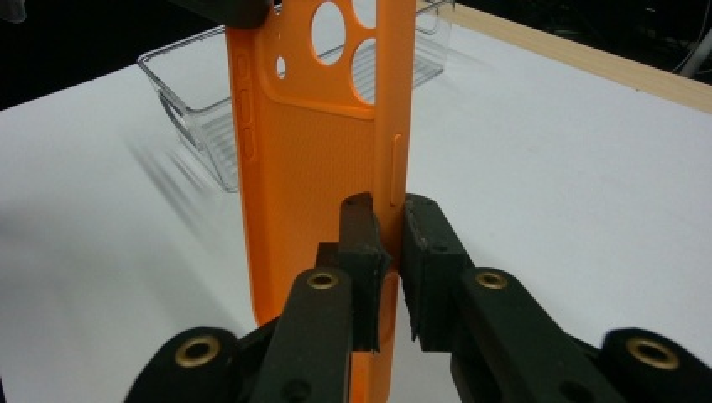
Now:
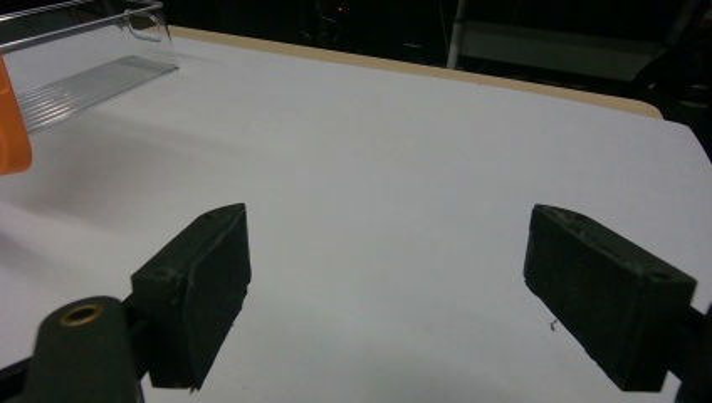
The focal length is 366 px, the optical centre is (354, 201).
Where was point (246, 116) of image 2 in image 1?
[554, 182]
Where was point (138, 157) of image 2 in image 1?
hidden
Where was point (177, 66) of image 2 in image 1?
[443, 67]
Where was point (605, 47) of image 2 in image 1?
out of view
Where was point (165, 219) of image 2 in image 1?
hidden
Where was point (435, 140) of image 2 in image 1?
out of view
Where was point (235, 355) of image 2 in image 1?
out of view
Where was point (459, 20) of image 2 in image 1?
out of view
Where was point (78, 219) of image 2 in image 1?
hidden
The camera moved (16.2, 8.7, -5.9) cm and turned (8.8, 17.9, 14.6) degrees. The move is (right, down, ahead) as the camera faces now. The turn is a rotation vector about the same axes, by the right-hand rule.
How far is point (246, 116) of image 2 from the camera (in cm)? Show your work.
In image 1: (554, 182)
Lens distortion: small
With the camera's turn undone = (554, 182) rotated by (-8.8, -17.9, -14.6) degrees = (421, 206)
Disparity in x = 421 - 246 = 175 px
Pixels from centre = 421 - 354 = 67 px
Depth = (focal length * move right - pixels from centre * move ahead) / disparity = (366 * 16.2 - 67 * (-5.9)) / 175 = (5929.2 - (-395.3)) / 175 = 6324.5 / 175 = 36.1 cm
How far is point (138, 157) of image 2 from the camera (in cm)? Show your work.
In image 1: hidden, so can't triangulate
Estimated depth ~ 30.3 cm
